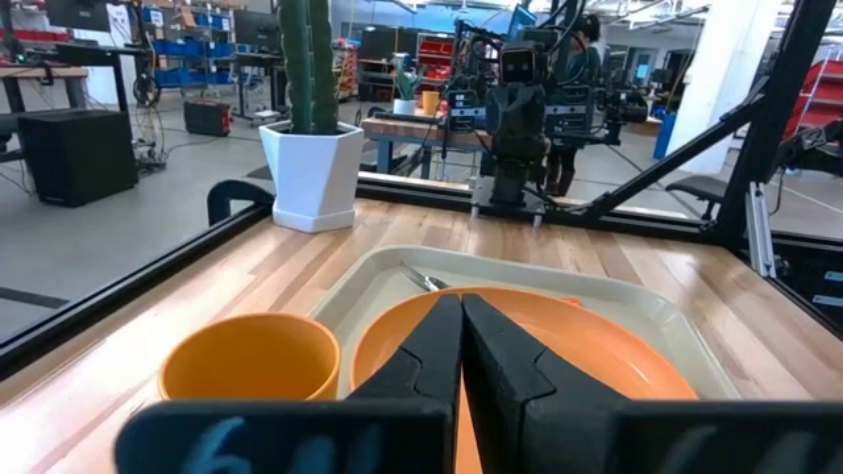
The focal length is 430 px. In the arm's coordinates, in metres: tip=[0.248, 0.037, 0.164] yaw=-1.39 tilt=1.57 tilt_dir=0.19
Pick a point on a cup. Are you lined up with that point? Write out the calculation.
Cup: pixel (261, 356)
Going straight down, the gripper lands: below the picture
Error right in the picture ≈ -0.090 m
Error up in the picture ≈ 0.092 m
Picture right, in the arm's axes = (cos(yaw), sin(yaw)) = (cos(-1.39), sin(-1.39)) = (0.180, -0.984)
Picture up, in the arm's axes = (-sin(yaw), cos(yaw)) = (0.984, 0.180)
Move = error right × picture right + error up × picture up = -0.090 × (0.180, -0.984) + 0.092 × (0.984, 0.180) = (0.074, 0.105) m
Goal = tip + move = (0.248, 0.037) + (0.074, 0.105) = (0.322, 0.142) m
Length of the move = √(0.074² + 0.105²) = 0.128 m
Lined up (within 0.02 m)? 0.128 ≥ 0.02, so no
